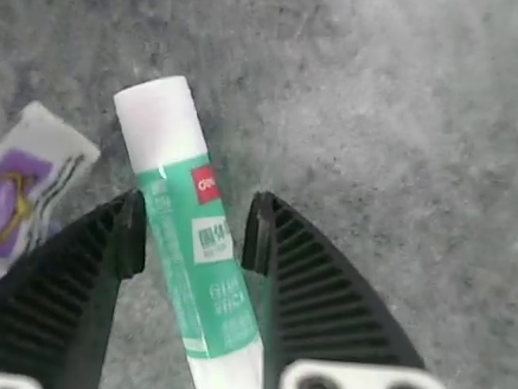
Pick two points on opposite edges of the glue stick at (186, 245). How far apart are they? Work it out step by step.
Physical size ~ 1.9 cm
Endpoints: (159, 254), (230, 233)
Size in pixels = sqrt((230 - 159)**2 + (254 - 233)**2) = 74 px
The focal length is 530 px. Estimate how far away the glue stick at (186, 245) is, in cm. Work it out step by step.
Distance from the camera = focal length * physical size / size in pixels = 530 * 1.9 / 74 = 13.6 cm
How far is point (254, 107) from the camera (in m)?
0.15
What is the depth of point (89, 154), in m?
0.15
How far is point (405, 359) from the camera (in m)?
0.08
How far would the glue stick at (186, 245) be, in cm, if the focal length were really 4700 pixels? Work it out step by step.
Distance from the camera = focal length * physical size / size in pixels = 4700 * 1.9 / 74 = 120.7 cm
